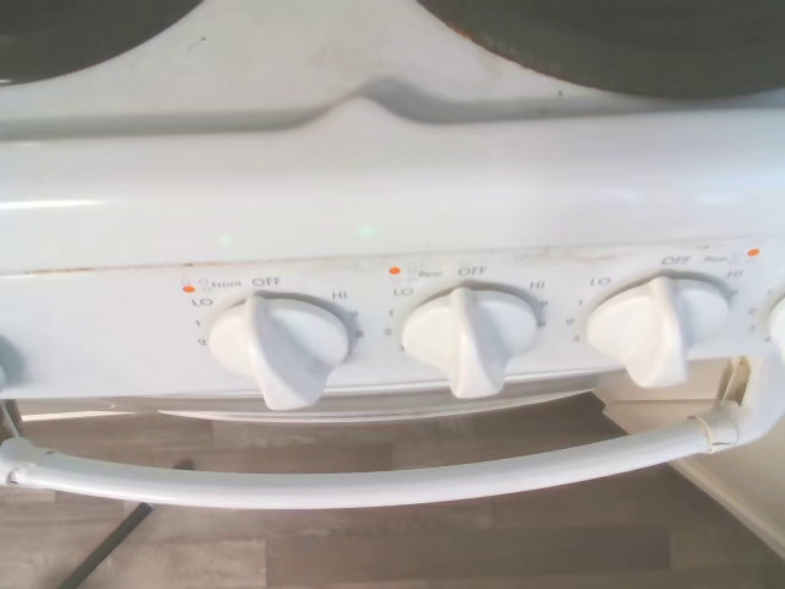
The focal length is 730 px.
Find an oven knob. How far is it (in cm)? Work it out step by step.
Location: (285, 342)
Edges: (252, 375), (315, 306)
Size in the image = √((315 − 252)² + (375 − 306)²) = 93 px
Physical size ≈ 3.2 cm
Distance = focal length × physical size ÷ size in the image = 730 × 3.2 ÷ 93 = 25.1 cm
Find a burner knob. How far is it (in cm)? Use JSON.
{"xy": [647, 328], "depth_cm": 26.1}
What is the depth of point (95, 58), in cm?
23.2
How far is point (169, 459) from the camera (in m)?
1.110
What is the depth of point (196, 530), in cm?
109.3
